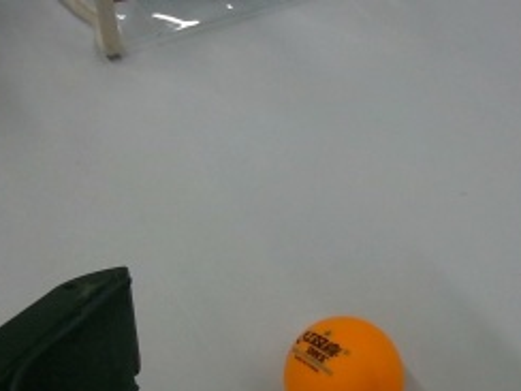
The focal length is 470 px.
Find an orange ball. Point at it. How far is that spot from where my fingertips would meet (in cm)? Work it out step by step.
Where the fingertips would meet: pixel (358, 282), depth ≈ 11.2 cm
Orange ball: pixel (342, 364), depth ≈ 13.7 cm
Forward = object depth − fingertip depth = 13.7 − 11.2 = 2.5 cm
Right of the fingertips ≈ -0.3 cm
Down from the fingertips ≈ 2.5 cm
Total distance = √(forward² + right² + down²) = √(2.5² + (-0.3)² + 2.5²) = 3.5 cm
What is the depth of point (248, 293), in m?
0.192
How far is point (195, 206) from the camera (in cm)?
21.5
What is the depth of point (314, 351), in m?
0.141
